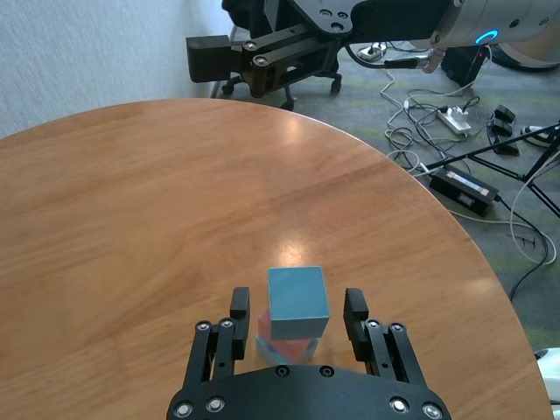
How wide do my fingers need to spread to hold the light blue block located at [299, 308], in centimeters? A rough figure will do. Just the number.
3

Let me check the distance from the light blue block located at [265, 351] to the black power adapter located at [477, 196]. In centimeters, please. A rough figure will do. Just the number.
129

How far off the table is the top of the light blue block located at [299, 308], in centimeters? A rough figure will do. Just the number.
9

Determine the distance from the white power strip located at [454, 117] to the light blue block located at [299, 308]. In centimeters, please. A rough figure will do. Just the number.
177

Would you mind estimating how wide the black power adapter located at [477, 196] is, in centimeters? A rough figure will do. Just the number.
12

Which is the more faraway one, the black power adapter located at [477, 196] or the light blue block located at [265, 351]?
black power adapter

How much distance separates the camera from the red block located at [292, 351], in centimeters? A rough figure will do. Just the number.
21

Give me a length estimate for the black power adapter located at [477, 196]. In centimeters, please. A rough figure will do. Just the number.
23

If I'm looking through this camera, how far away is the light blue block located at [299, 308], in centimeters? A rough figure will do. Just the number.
17

